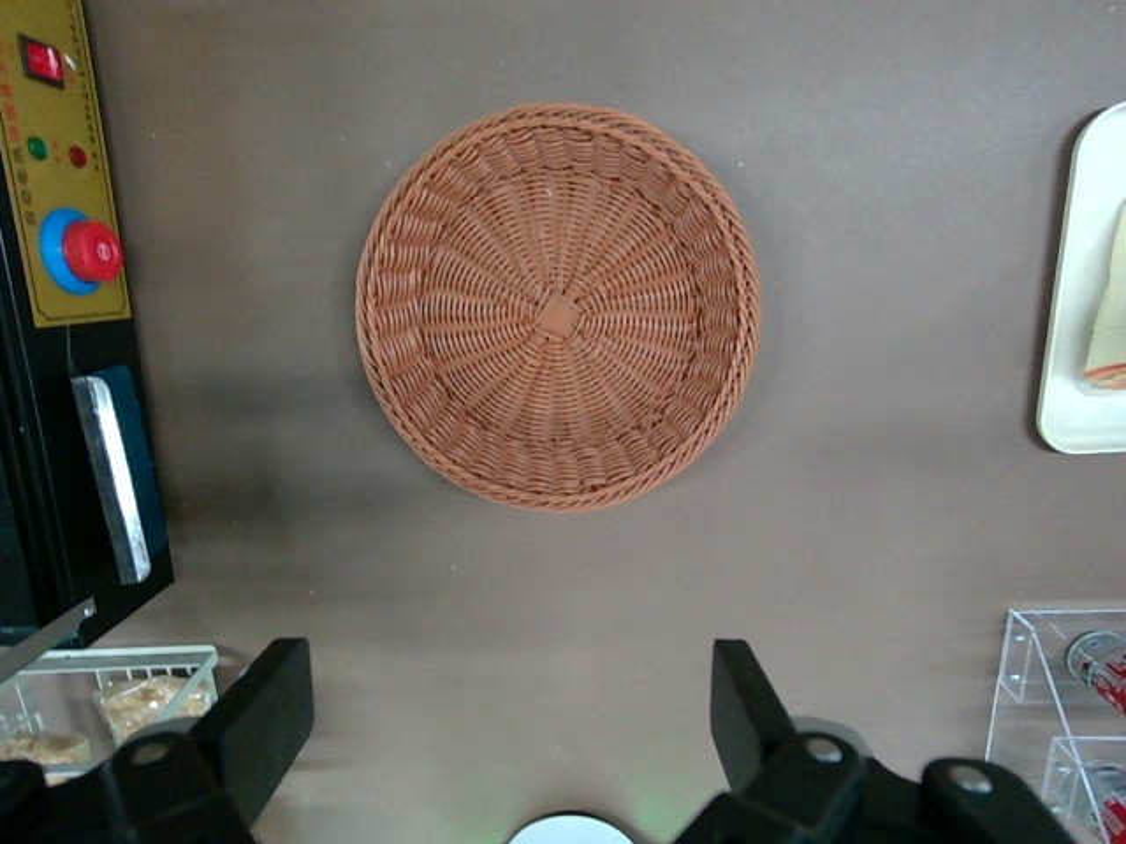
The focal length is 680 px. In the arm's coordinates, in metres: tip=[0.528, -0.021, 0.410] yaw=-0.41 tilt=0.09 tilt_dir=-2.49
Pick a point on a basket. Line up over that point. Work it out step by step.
Basket: pixel (556, 285)
Where the gripper would land: (570, 377)
Error right in the image ≈ -0.010 m
Error up in the image ≈ 0.072 m
Image right, in the arm's axes = (cos(yaw), sin(yaw)) = (cos(-0.41), sin(-0.41)) = (0.917, -0.399)
Image up, in the arm's axes = (-sin(yaw), cos(yaw)) = (0.399, 0.917)
Move = error right · image right + error up · image up = -0.010 · (0.917, -0.399) + 0.072 · (0.399, 0.917) = (0.020, 0.070) m
Target = tip + move = (0.528, -0.021) + (0.020, 0.070) = (0.548, 0.049) m
Length of the move = √(0.020² + 0.070²) = 0.073 m
Already lined up (within 0.02 m)? 0.073 ≥ 0.02, so no
